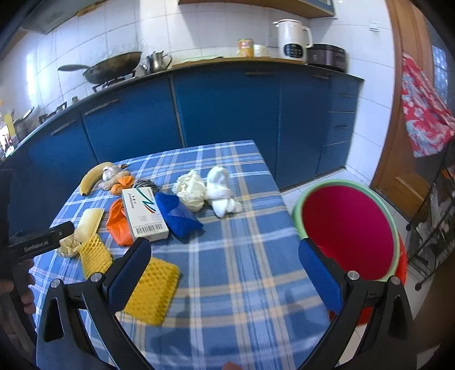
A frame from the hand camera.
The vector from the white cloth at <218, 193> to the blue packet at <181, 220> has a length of 7.1 cm.
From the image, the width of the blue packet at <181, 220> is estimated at 3.5 cm.
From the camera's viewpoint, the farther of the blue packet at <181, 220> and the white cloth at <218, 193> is the white cloth.
